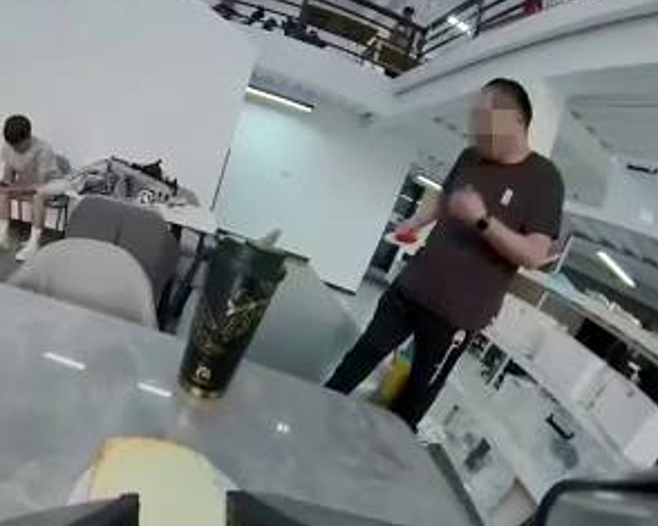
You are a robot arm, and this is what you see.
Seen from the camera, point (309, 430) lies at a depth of 41 centimetres.
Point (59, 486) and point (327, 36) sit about 508 centimetres from each other.
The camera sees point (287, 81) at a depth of 420 centimetres.
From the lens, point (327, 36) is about 424 centimetres away.
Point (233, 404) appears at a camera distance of 39 centimetres.
